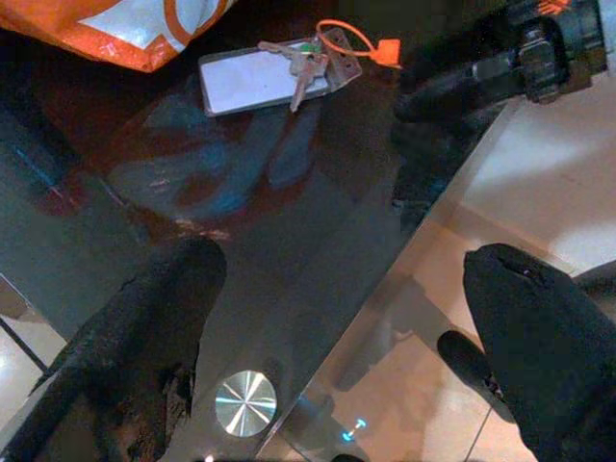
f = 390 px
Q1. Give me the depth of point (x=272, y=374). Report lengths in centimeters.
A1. 20.7 centimeters

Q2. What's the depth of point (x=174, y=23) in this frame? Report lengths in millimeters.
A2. 280 millimeters

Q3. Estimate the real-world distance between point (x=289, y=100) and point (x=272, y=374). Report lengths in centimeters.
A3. 18.3 centimeters

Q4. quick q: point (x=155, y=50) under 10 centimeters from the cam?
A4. no

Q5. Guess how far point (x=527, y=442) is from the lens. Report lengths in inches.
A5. 3.0 inches

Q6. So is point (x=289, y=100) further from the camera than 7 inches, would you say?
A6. yes

